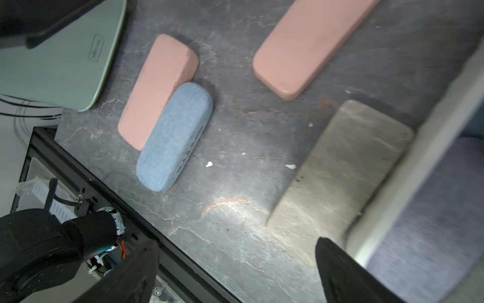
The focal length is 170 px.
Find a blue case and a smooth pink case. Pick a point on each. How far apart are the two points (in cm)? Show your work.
Blue case: at (180, 125), depth ~ 22.7 cm
Smooth pink case: at (170, 65), depth ~ 24.3 cm
Difference in the image plane ~ 8.5 cm
Depth difference = 24.3 - 22.7 = 1.6 cm
Distance = sqrt(difference in the image plane**2 + depth difference**2) = sqrt(8.5**2 + 1.6**2) = 8.6 cm
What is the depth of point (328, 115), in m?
0.204
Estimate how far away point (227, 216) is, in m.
0.243
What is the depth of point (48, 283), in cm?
20.2
